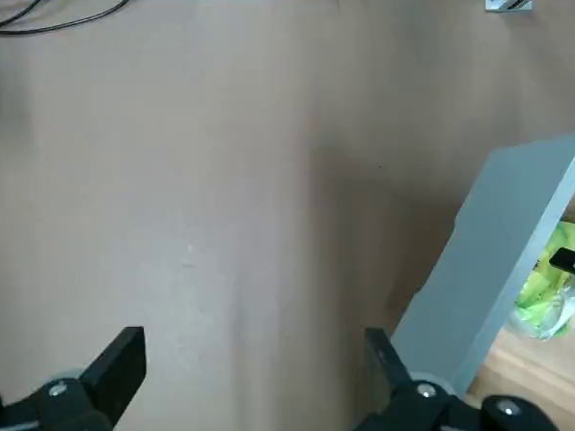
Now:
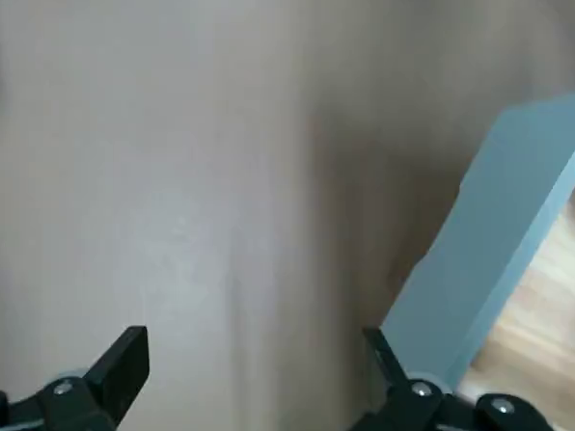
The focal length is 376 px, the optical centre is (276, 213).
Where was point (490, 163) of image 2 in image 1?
[483, 197]
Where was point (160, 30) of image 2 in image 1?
[177, 70]
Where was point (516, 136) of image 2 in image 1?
[506, 173]
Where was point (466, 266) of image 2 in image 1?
[463, 293]
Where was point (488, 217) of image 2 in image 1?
[483, 247]
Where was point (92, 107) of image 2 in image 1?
[109, 139]
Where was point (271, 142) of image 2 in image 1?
[277, 175]
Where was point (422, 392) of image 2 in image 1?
on the gripper
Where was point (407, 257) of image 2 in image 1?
[407, 288]
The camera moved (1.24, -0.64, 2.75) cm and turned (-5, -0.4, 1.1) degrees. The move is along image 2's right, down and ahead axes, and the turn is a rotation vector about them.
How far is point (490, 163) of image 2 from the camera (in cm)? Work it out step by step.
Match in image 1: (483, 197)
Lens distortion: small
Without the rotation = (483, 197) rotated by (5, 0.4, -1.1) degrees = (487, 160)
Parallax in x = 487 - 490 = -3 px, too small to triangulate
Depth by eye: about 41.6 cm
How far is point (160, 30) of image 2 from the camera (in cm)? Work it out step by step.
Match in image 1: (177, 70)
Lens distortion: small
Without the rotation = (177, 70) rotated by (5, 0.4, -1.1) degrees = (173, 33)
Parallax in x = 173 - 160 = 13 px
Pixels from centre = 173 - 276 = -103 px
Depth = (focal length * move right - pixels from centre * move ahead) / parallax = (376 * 1.24 - (-103) * 2.75) / 13 = (466.24 - (-283.25)) / 13 = 749.49 / 13 = 57.7 cm
